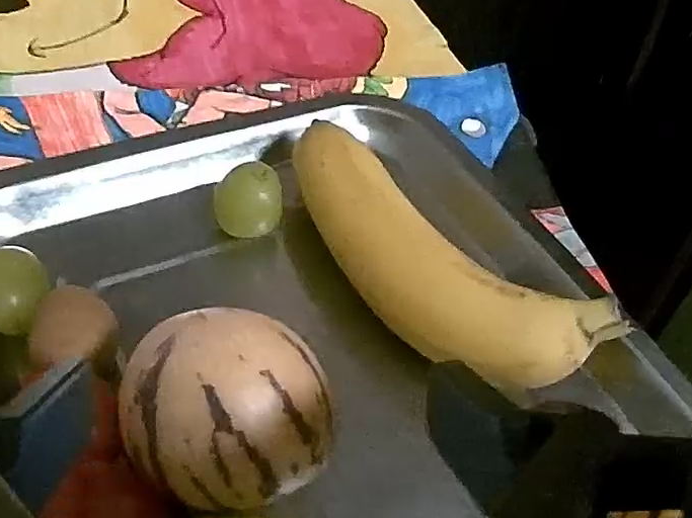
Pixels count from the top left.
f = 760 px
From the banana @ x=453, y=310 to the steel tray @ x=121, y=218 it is 12.1 cm.
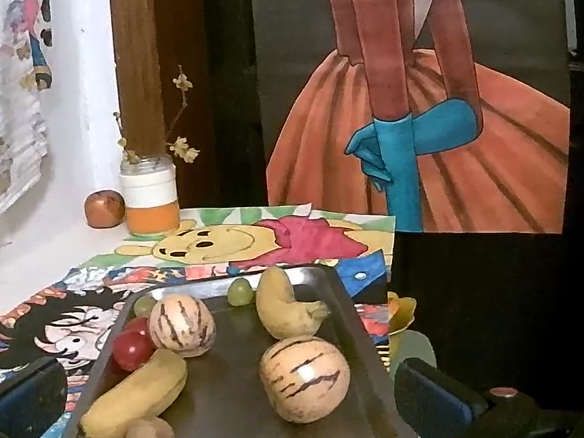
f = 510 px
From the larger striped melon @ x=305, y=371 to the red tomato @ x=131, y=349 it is 15.3 cm.
